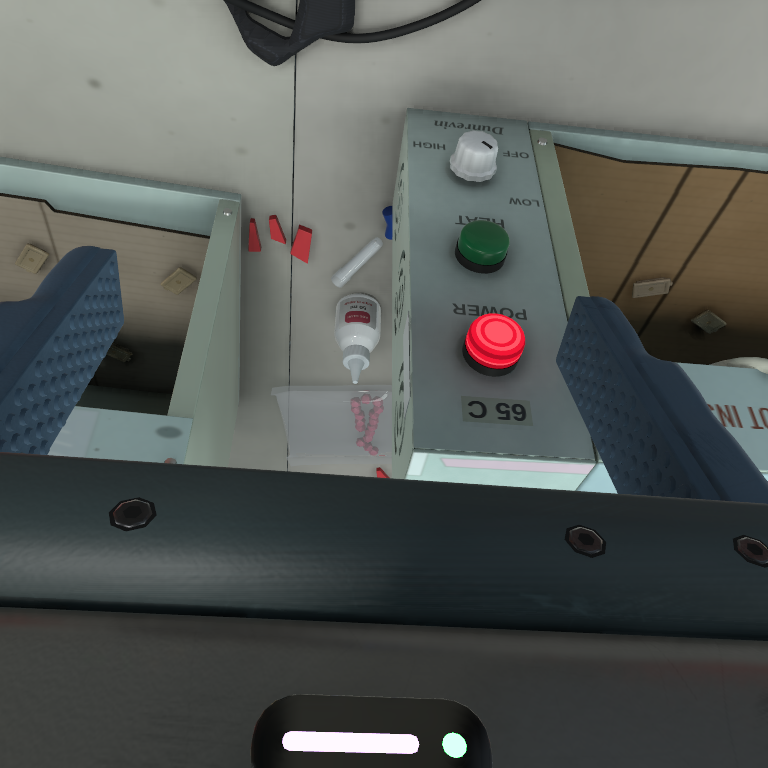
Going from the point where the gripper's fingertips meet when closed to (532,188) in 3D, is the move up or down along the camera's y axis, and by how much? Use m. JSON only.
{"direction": "up", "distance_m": 0.084}

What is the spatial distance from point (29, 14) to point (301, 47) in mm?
140

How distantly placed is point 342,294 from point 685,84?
0.859ft

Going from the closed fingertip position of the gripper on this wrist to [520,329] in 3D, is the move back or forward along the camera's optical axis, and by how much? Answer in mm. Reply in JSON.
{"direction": "forward", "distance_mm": 102}

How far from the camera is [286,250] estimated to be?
46.3 centimetres

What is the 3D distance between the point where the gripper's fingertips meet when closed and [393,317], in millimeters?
201

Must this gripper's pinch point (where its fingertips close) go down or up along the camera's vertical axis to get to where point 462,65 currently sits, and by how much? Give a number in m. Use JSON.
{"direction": "up", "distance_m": 0.154}

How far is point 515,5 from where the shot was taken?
1.072 ft

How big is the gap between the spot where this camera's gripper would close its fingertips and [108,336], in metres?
0.057

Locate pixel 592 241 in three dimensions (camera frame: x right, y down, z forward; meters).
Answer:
(0.141, -0.096, 0.439)

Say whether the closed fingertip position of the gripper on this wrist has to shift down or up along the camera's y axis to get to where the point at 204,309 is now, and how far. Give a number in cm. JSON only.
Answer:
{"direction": "up", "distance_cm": 2.3}

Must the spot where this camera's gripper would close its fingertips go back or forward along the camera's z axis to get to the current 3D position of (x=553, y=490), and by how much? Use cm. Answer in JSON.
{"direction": "back", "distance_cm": 8.1}

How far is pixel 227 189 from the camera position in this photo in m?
0.420

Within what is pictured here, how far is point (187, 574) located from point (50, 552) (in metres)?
0.014

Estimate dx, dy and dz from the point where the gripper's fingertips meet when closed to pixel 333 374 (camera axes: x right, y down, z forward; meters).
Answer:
(-0.037, 0.010, 0.422)

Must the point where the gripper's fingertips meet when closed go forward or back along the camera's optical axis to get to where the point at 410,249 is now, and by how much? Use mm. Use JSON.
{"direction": "forward", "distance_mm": 142}

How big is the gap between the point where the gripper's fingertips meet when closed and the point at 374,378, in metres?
0.427

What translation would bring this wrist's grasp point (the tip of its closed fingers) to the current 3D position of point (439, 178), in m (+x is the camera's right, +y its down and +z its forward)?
(0.037, -0.088, 0.175)

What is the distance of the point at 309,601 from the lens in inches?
2.49

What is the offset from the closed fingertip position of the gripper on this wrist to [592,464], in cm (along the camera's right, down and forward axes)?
(8.8, 5.0, 8.5)
